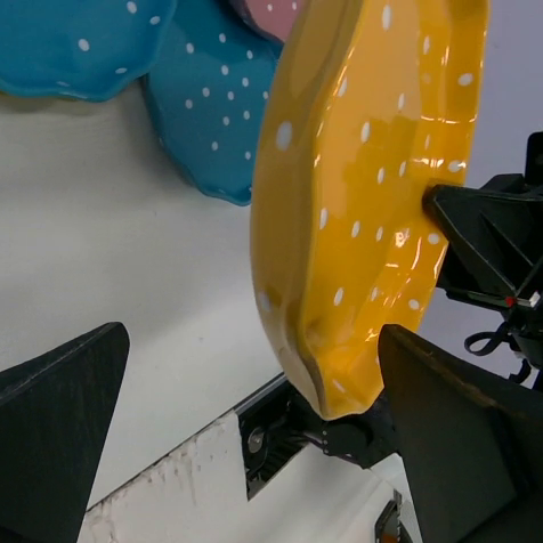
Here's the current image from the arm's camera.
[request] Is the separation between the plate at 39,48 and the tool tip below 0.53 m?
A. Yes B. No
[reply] A
